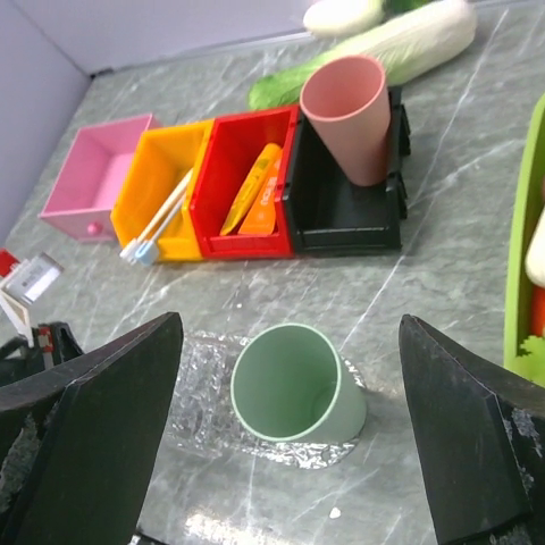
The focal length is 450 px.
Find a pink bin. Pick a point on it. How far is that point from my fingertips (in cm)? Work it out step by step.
Where the fingertips would meet: at (287, 325), depth ≈ 14.9 cm
Pink bin: at (94, 169), depth ≈ 72.4 cm
Forward = object depth - fingertip depth = 72.4 - 14.9 = 57.5 cm
Right of the fingertips ≈ -33.5 cm
Down from the fingertips ≈ -18.2 cm
Total distance = √(forward² + right² + down²) = √(57.5² + (-33.5)² + (-18.2)²) = 69.0 cm
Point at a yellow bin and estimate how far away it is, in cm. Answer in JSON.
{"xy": [173, 150], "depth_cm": 63.5}
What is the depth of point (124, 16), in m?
0.804
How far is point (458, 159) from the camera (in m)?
0.510
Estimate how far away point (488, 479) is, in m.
0.075
